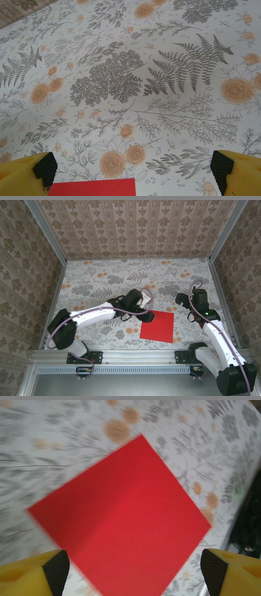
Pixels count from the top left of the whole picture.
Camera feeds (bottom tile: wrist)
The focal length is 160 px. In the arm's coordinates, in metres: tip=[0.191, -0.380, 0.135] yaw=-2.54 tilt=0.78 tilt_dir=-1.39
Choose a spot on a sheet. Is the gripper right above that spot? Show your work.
Sheet: pixel (122, 518)
Going straight down, the gripper lands at: (99, 547)
Offset right in the image ~ 0.029 m
Offset up in the image ~ 0.037 m
Image right, in the arm's axes = (cos(yaw), sin(yaw)) = (cos(-2.54), sin(-2.54)) = (-0.824, -0.566)
Image up, in the arm's axes = (-sin(yaw), cos(yaw)) = (0.566, -0.824)
Move = offset right * image right + offset up * image up = 0.029 * (-0.824, -0.566) + 0.037 * (0.566, -0.824) = (-0.003, -0.047) m
New position = tip + move = (0.191, -0.380) + (-0.003, -0.047) = (0.188, -0.427) m
Distance to move = sqrt((-0.003)**2 + (-0.047)**2) = 0.047 m
Lined up (within 0.02 m)? 0.047 >= 0.02, so no
